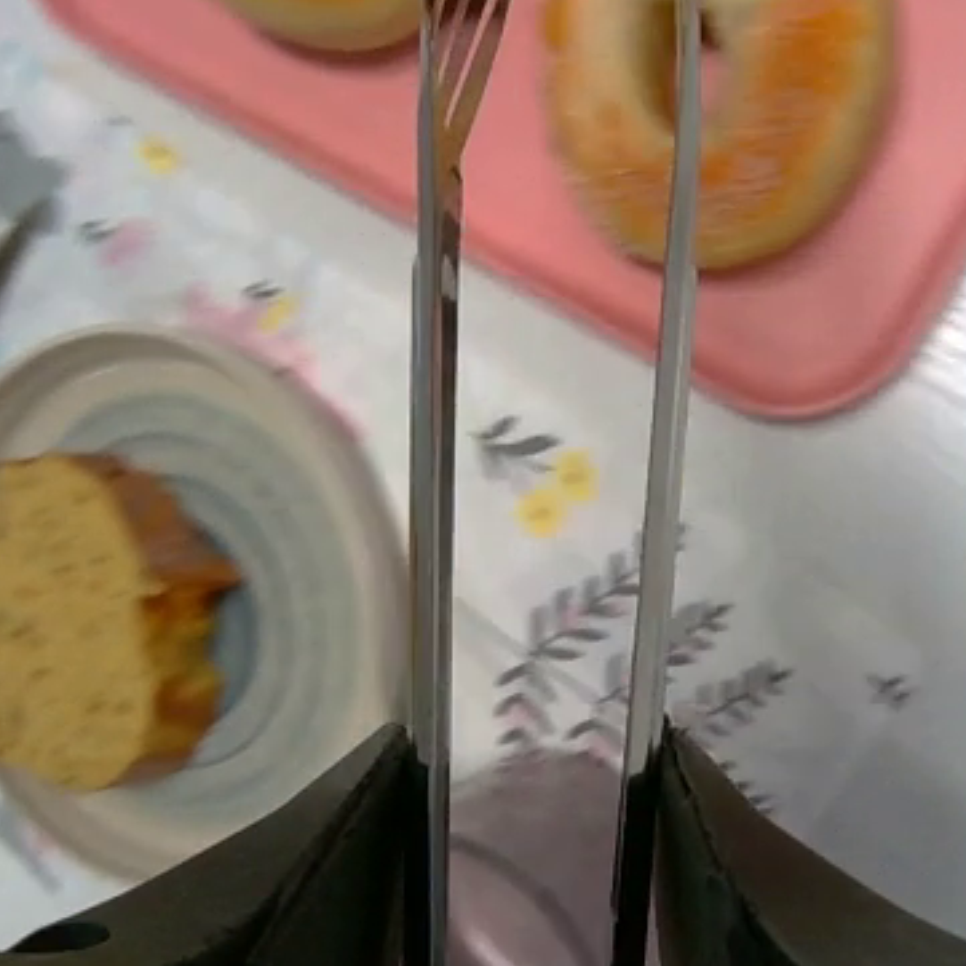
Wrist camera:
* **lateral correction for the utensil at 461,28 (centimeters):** 2.6 to the left
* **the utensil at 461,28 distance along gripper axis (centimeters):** 21.8
